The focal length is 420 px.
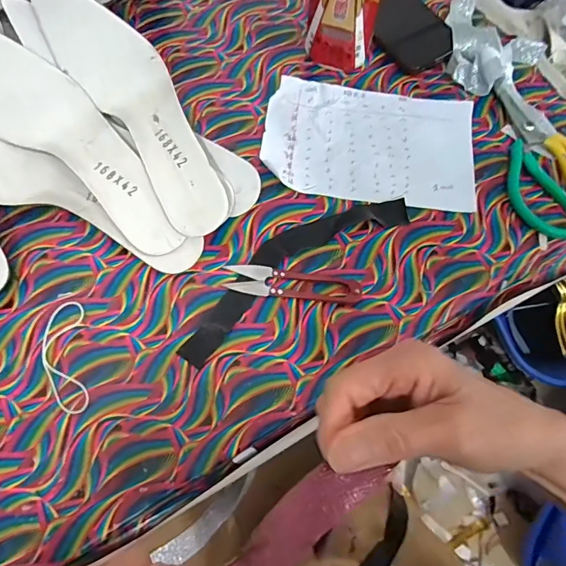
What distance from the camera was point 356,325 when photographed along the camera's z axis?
35.0cm

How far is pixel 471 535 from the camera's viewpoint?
917 mm

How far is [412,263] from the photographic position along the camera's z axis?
0.37m

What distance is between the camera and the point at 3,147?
363mm

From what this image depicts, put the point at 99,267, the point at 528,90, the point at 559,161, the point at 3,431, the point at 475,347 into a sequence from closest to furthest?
the point at 3,431
the point at 99,267
the point at 559,161
the point at 528,90
the point at 475,347

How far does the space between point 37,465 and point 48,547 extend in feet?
0.18

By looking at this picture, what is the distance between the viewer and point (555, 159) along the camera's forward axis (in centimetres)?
41.7

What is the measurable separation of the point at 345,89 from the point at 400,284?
8.60 inches

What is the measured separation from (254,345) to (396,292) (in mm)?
131

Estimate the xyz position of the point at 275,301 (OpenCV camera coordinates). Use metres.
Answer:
(-0.006, 0.015, 0.355)

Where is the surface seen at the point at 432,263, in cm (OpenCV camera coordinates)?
(13.3, -1.7, 37.3)

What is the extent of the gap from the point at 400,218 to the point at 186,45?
30.1cm

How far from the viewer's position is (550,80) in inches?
18.29

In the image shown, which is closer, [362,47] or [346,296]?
[346,296]

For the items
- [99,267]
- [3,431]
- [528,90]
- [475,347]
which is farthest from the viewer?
[475,347]

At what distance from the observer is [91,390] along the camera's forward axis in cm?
32.6

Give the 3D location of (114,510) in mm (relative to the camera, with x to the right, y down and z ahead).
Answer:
(-120, 161, 297)

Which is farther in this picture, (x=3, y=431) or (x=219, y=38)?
(x=219, y=38)

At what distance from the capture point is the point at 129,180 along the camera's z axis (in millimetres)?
361

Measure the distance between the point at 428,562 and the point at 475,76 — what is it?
50.9 centimetres

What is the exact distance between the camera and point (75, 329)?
0.34 metres

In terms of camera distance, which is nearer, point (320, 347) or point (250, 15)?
point (320, 347)

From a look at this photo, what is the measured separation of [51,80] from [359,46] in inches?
11.54
